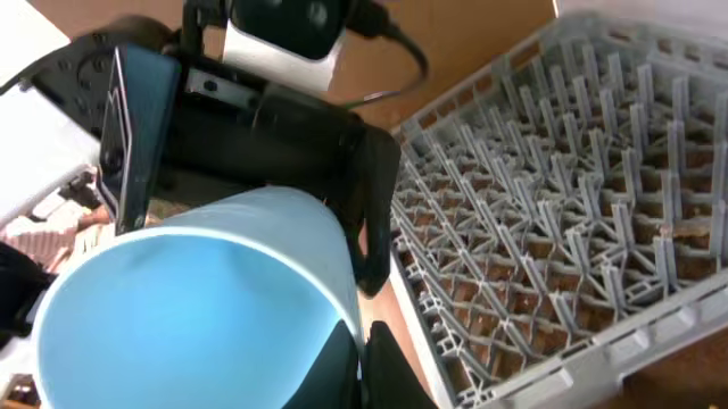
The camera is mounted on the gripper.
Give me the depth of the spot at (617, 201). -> About 0.461 m
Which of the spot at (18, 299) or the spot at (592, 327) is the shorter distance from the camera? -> The spot at (18, 299)
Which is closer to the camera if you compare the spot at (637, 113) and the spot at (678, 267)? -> The spot at (678, 267)
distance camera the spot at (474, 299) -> About 0.474 m
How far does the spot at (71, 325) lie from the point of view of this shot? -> About 0.091 m
